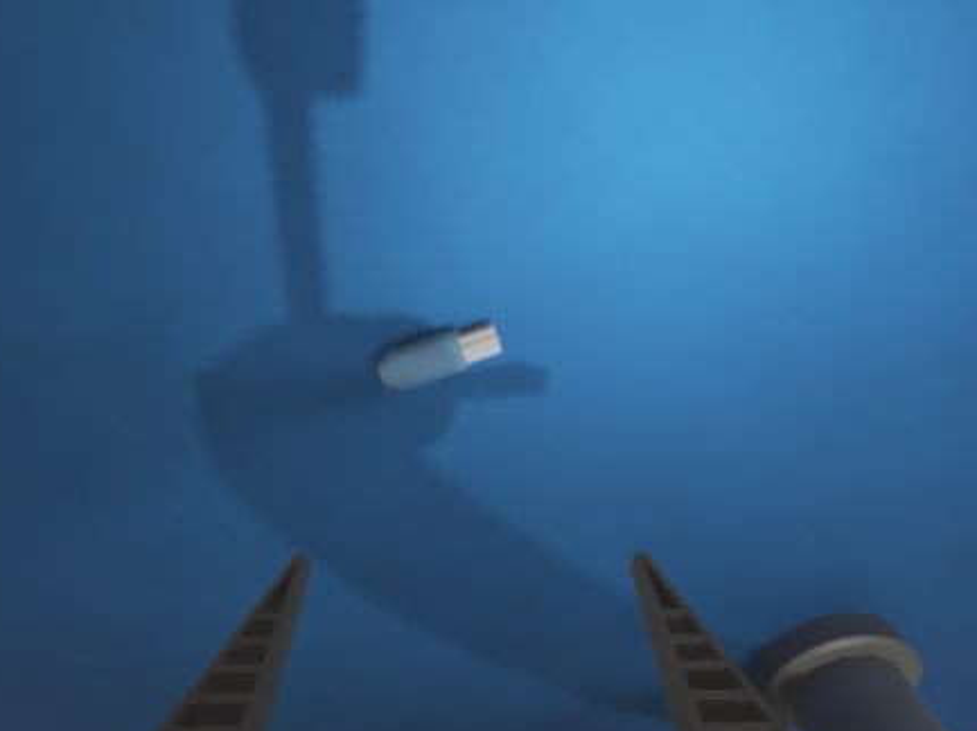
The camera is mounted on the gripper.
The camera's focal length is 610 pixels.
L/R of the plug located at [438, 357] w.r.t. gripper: left
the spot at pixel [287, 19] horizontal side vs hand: left
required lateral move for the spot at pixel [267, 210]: left
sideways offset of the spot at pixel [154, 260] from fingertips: left by 4.9 inches
